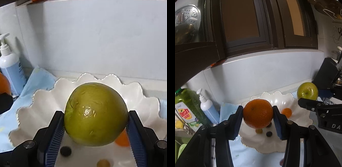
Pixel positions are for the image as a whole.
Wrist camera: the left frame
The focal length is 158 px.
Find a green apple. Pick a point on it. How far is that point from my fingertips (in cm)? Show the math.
Where the fingertips would meet: pixel (96, 115), depth: about 12.9 cm
Green apple: pixel (96, 113), depth: about 9.4 cm
Ahead = object depth - fingertip depth = 9.4 - 12.9 = -3.5 cm
Right of the fingertips: about -0.1 cm
Down from the fingertips: about -1.1 cm
Total distance = sqrt(ahead^2 + right^2 + down^2) = sqrt((-3.5)^2 + (-0.1)^2 + (-1.1)^2) = 3.7 cm
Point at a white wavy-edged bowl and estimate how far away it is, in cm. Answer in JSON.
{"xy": [154, 108], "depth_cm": 28.1}
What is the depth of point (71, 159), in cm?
25.6
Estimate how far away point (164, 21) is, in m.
0.274
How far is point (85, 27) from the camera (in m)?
0.327
